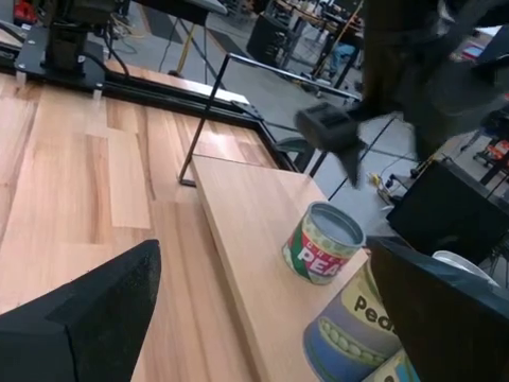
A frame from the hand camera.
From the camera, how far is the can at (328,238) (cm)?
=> About 31.3 centimeters.
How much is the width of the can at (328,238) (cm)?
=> About 5.6 centimeters.
